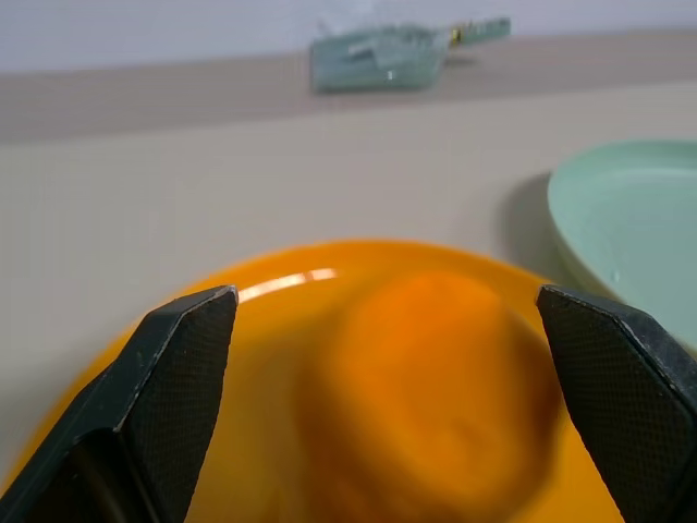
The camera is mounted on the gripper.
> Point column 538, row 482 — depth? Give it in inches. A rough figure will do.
Approximately 3 in.
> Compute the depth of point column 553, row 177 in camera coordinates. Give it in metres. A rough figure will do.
Approximately 0.24 m.
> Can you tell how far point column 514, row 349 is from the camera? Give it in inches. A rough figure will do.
Approximately 4 in.
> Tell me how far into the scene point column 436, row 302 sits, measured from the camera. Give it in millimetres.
Approximately 102 mm.
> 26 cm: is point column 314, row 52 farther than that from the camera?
Yes.
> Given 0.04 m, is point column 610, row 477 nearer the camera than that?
No.
